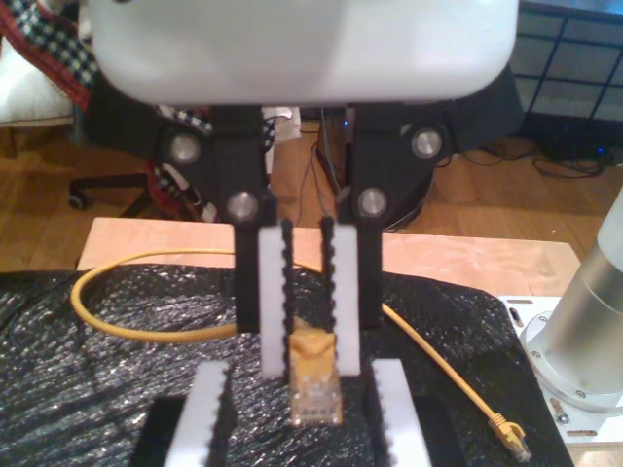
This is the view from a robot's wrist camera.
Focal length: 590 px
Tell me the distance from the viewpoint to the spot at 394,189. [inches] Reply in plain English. It's roughly 5.7 inches from the lens.
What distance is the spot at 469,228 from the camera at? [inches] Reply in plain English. Approximately 89.9 inches.
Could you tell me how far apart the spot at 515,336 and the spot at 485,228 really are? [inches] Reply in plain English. About 71.2 inches apart.
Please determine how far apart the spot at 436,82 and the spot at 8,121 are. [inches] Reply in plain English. 61.3 inches or so.
